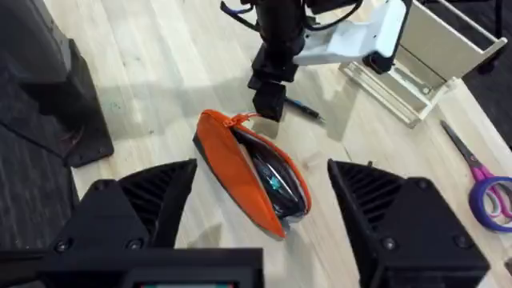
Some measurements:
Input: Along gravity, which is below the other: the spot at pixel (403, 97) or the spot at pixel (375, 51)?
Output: the spot at pixel (403, 97)
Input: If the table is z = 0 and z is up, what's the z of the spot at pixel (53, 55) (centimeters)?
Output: 16.6 centimetres
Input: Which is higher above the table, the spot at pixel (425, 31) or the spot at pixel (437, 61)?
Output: the spot at pixel (425, 31)
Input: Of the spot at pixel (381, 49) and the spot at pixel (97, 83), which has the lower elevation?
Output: the spot at pixel (97, 83)
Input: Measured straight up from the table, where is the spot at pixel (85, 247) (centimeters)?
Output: 40.1 centimetres
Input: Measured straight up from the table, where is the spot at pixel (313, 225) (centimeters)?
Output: 0.0 centimetres
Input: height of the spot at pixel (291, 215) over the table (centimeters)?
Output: 3.2 centimetres
